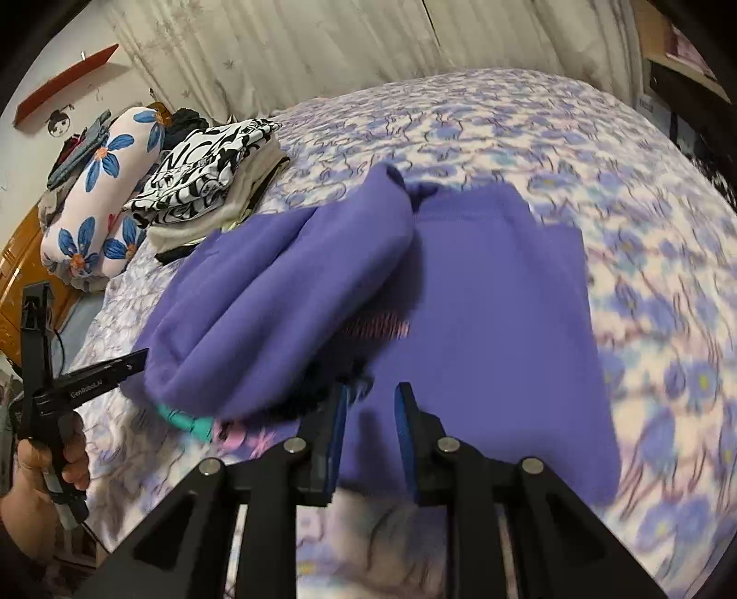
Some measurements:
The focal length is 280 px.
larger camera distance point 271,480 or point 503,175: point 503,175
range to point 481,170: 32cm
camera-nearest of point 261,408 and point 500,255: point 261,408
